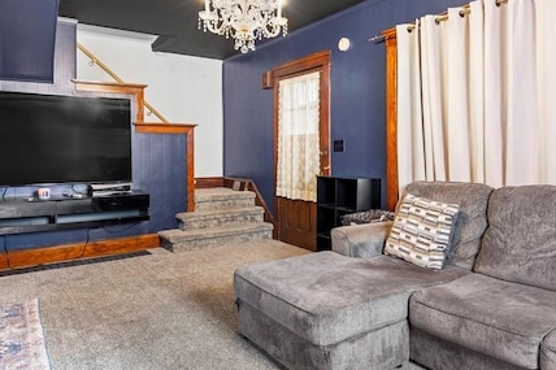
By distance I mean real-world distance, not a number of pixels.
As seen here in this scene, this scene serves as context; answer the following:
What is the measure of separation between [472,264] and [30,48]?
14.1ft

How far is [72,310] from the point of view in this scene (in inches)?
123

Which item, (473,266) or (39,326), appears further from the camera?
(473,266)

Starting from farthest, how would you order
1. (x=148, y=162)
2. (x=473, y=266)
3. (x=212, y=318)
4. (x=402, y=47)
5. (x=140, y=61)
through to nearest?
(x=140, y=61), (x=148, y=162), (x=402, y=47), (x=212, y=318), (x=473, y=266)

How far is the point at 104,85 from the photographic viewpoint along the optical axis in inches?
185

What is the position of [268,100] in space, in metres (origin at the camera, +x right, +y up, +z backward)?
(-0.12, 1.14, -5.65)

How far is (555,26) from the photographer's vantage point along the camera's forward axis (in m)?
2.44

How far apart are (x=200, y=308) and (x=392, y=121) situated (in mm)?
2223

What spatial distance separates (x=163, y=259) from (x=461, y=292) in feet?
10.6

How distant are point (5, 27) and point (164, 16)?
1.44 meters

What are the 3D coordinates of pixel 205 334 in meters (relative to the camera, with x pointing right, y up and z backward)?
(-0.44, -0.91, -2.68)

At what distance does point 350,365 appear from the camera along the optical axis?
197 centimetres

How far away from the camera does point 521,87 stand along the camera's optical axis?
8.82 ft

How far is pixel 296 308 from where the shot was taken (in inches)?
78.6

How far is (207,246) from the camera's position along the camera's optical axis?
500 centimetres

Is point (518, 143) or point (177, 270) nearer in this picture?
point (518, 143)

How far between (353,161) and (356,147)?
150 mm

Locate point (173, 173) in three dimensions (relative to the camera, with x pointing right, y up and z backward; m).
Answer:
(-1.25, 0.15, -5.18)

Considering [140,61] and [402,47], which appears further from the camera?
[140,61]

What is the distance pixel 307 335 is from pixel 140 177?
362cm

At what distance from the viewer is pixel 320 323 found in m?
1.88

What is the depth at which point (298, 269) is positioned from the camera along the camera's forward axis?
7.93 feet

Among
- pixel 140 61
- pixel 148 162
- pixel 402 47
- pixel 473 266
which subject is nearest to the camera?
pixel 473 266
